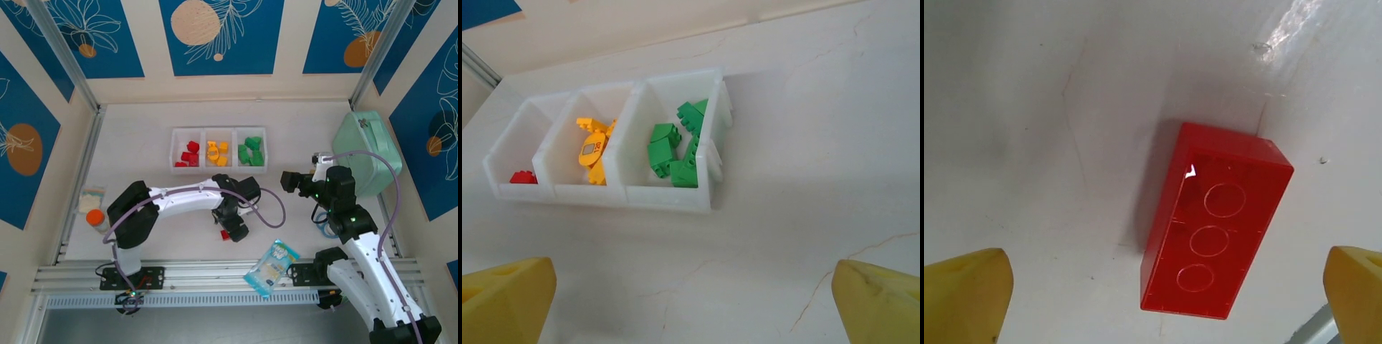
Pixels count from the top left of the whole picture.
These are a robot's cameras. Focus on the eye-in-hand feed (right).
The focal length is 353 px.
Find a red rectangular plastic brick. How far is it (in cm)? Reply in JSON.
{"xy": [1214, 222], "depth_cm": 10.9}
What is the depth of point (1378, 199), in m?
0.137
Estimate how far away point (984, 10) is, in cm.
10.1
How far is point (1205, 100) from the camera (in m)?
0.116
